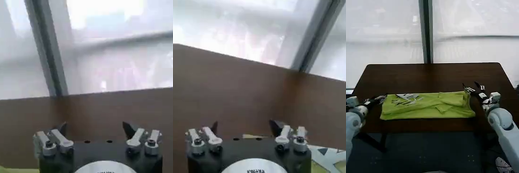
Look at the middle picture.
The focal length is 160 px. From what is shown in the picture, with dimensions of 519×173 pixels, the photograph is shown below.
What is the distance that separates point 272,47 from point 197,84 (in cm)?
44.5

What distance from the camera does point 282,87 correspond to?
0.46m

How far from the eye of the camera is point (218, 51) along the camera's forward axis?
0.70 metres

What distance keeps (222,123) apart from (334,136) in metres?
0.23

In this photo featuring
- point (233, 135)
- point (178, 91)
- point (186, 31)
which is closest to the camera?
point (233, 135)

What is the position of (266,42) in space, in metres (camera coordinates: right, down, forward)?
(0.030, -0.197, 0.701)

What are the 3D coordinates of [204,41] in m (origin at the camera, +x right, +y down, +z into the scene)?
(-0.248, -0.203, 0.670)

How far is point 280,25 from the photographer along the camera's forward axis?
0.67 meters

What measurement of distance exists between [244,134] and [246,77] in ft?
0.68

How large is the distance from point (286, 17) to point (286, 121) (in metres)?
0.48

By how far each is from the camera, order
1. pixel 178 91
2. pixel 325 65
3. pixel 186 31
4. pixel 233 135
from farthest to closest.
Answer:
pixel 325 65 → pixel 186 31 → pixel 178 91 → pixel 233 135

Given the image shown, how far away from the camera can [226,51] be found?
70.3 cm

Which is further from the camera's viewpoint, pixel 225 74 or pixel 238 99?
pixel 225 74

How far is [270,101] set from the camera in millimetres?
383

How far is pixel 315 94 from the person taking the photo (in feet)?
1.55

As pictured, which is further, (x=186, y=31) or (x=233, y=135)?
(x=186, y=31)

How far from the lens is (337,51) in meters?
0.76

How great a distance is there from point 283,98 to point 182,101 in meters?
0.25

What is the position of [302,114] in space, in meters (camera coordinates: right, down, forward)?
(0.097, 0.064, 0.376)

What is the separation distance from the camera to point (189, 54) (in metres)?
0.48

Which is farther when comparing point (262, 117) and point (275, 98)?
point (275, 98)

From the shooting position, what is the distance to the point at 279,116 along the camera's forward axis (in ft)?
1.14

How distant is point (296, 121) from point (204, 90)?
0.713ft
